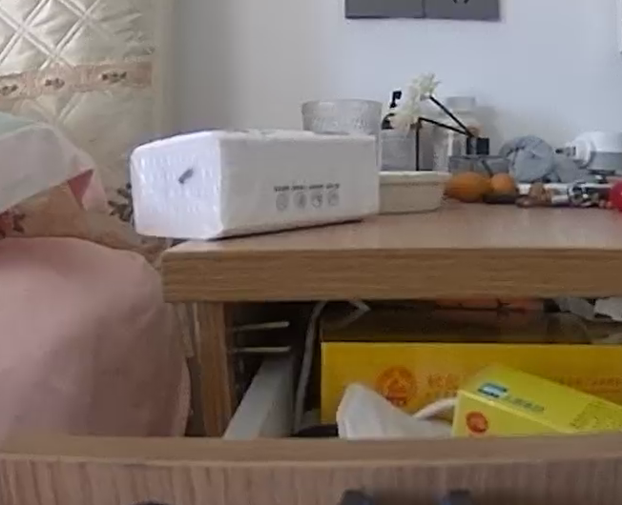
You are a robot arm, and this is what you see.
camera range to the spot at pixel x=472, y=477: 6 inches.
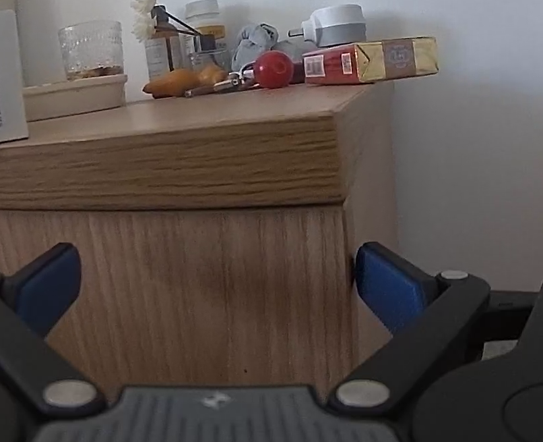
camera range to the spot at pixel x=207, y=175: 6 inches.
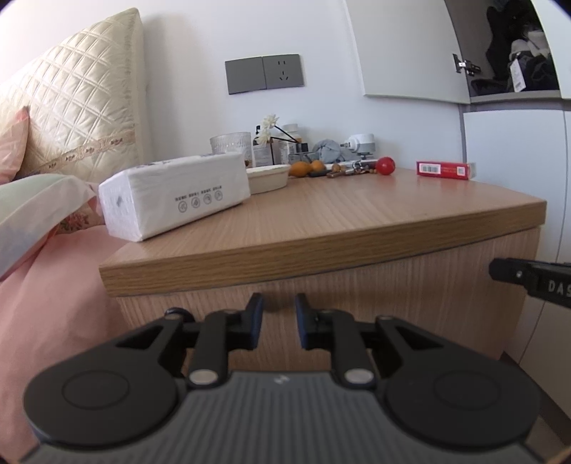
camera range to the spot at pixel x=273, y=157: 21 inches.
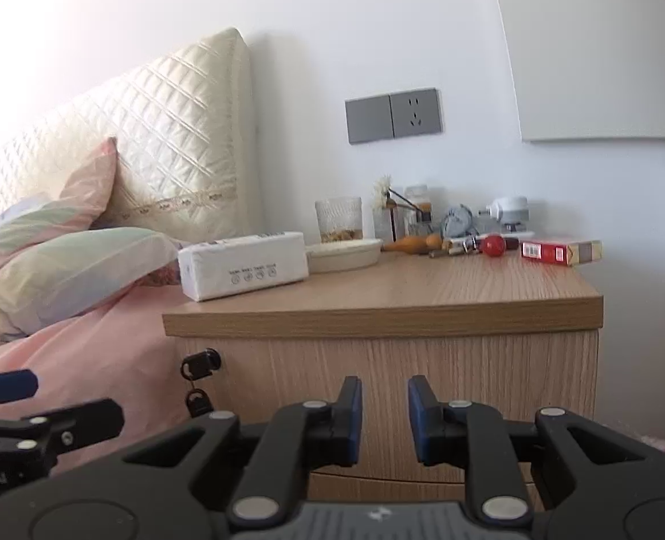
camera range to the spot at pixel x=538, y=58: 24 inches.
